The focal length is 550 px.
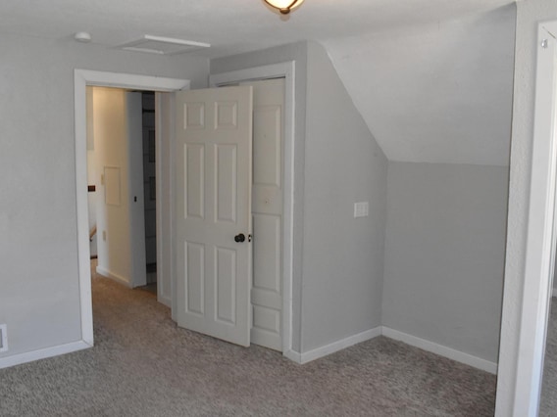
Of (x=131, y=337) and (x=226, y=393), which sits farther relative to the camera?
(x=131, y=337)

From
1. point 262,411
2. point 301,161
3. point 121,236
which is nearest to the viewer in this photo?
point 262,411

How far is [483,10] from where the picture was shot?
8.83ft

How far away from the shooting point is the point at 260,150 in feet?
13.0

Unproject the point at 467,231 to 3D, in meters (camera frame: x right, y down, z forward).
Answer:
(1.31, 0.16, 3.82)

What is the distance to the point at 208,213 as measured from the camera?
4194 millimetres

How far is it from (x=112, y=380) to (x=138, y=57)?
7.57ft

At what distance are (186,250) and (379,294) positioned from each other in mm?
1577

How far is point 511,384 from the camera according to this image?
2.67m

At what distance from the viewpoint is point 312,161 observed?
12.2 feet

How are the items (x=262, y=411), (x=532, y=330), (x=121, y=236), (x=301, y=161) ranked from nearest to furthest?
(x=532, y=330), (x=262, y=411), (x=301, y=161), (x=121, y=236)

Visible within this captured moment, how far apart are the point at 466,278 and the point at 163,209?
262cm

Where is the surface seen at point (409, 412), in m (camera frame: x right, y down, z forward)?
(0.75, 1.17, 3.15)

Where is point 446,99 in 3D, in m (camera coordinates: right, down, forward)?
(1.05, -0.68, 3.43)

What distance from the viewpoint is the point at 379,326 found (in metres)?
4.39

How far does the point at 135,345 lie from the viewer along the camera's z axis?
4111 millimetres

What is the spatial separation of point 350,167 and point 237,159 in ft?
2.68

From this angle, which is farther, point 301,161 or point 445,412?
point 301,161

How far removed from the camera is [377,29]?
322 centimetres

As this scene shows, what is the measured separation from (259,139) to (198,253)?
1034mm

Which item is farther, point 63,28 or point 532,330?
point 63,28

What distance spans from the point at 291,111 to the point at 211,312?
1.68 m

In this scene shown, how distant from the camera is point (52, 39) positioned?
3.71m
